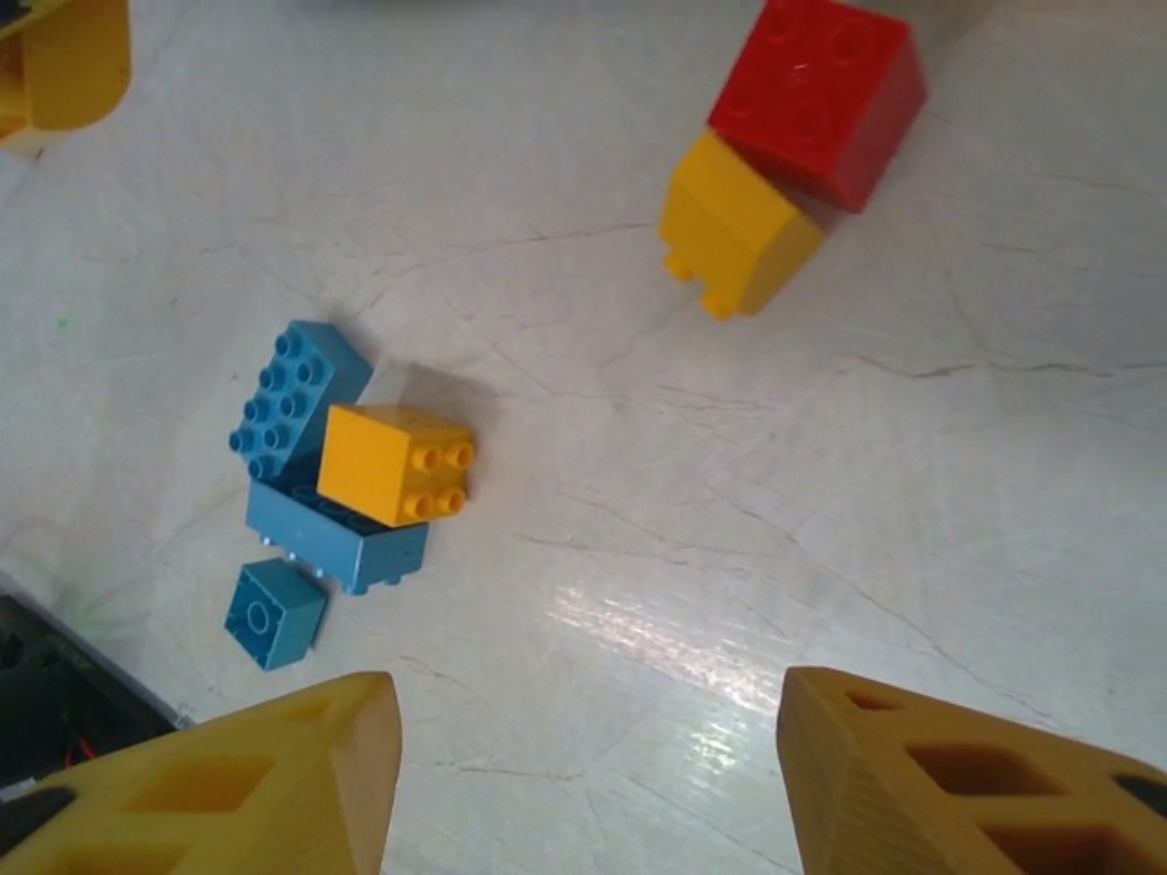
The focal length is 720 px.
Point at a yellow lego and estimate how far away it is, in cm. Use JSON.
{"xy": [735, 236], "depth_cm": 16.8}
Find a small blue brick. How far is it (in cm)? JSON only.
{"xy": [278, 606], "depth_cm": 28.6}
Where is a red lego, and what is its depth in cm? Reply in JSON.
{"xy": [825, 92], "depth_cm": 14.8}
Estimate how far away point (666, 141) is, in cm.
20.8
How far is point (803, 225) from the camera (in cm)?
16.8
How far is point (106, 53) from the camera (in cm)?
14.7
